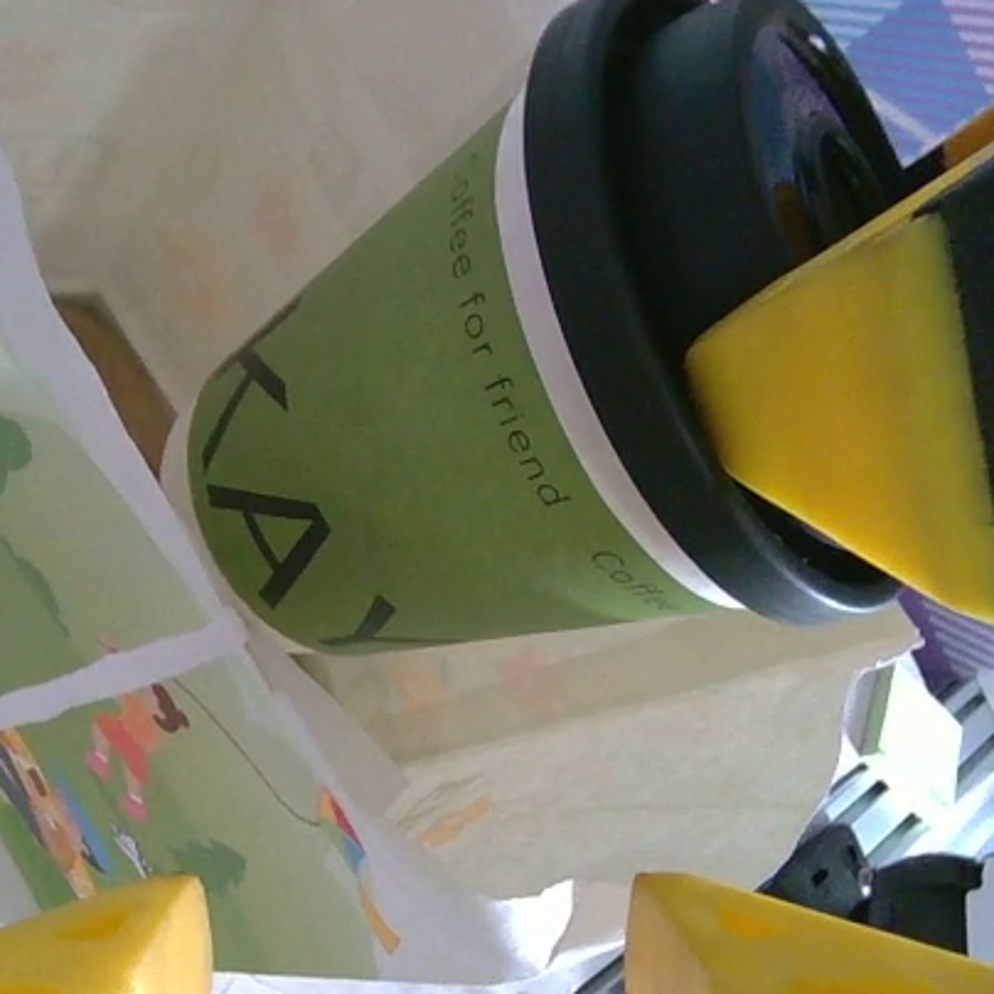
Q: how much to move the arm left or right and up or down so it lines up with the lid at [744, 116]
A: 3.4 centimeters right / 7.0 centimeters up
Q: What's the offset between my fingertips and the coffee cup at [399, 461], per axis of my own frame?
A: 0.2 centimeters left / 2.8 centimeters up / 5.4 centimeters forward
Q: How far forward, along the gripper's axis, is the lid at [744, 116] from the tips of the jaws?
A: 4.0 centimeters
